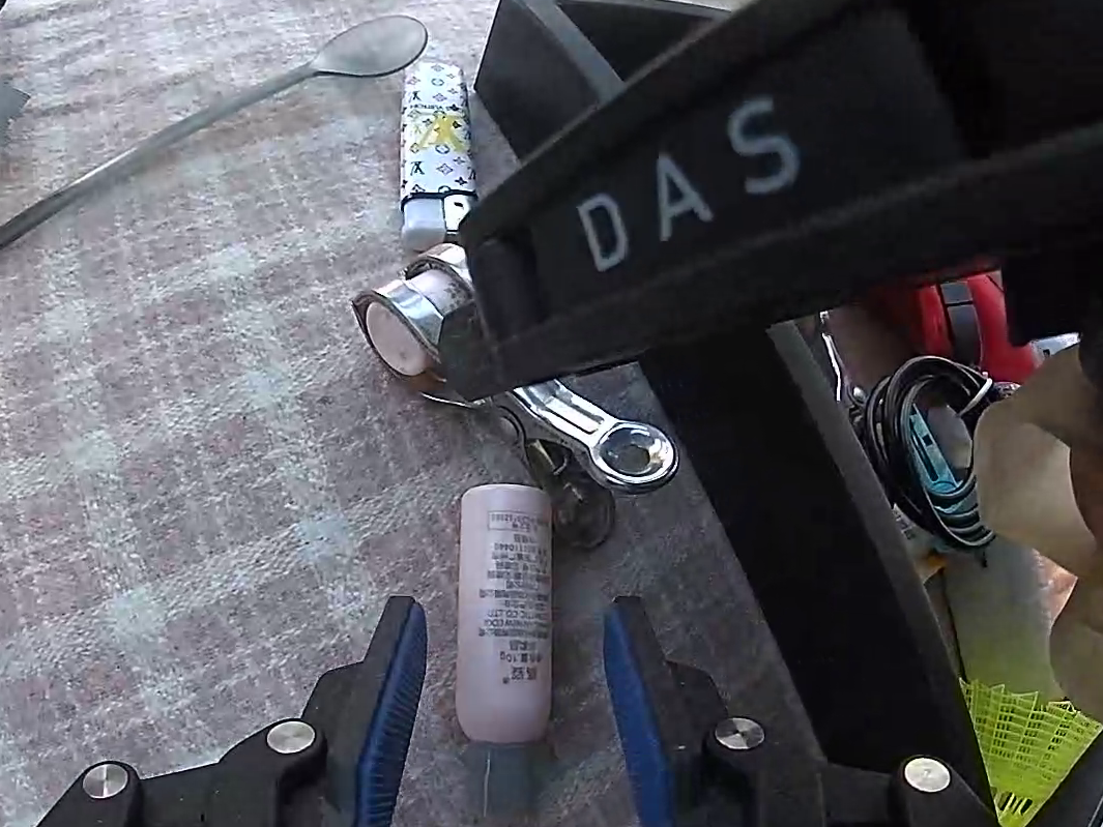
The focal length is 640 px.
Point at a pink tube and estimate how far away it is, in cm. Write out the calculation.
Pixel: (503, 610)
Opposite edges: (503, 484), (503, 745)
Size in pixels = 745 - 484 = 261 px
Real size ≈ 5.4 cm
Depth = focal length * real size / size in pixels = 640 * 5.4 / 261 = 13.2 cm
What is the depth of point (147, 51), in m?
0.171
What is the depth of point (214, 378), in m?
0.142
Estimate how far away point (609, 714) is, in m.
0.142
